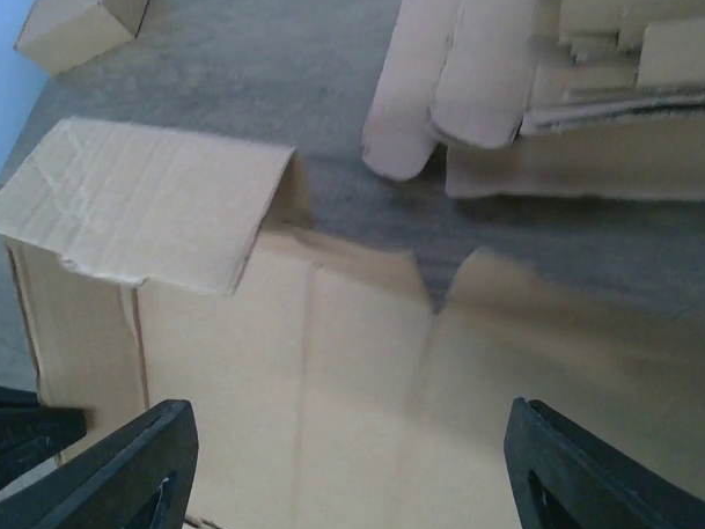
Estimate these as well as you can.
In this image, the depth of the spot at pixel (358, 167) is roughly thirty-two centimetres.
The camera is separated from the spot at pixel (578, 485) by seven centimetres.
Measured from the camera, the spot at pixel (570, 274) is twenty-three centimetres away.
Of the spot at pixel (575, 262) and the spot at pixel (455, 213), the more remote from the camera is the spot at pixel (455, 213).
